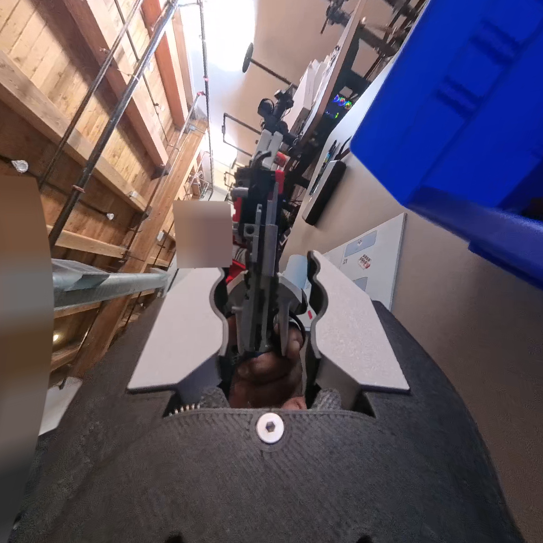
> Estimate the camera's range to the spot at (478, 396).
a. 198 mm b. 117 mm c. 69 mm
b. 117 mm
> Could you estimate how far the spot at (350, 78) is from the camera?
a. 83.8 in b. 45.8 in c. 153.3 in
b. 45.8 in
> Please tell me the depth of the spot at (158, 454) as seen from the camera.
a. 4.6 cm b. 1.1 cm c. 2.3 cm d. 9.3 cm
a. 4.6 cm
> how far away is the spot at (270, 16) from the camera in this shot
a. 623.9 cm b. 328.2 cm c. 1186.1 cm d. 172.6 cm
b. 328.2 cm
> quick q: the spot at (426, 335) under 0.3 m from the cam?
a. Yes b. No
a. Yes
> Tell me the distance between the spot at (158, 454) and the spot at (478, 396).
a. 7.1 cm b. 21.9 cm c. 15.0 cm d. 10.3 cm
c. 15.0 cm
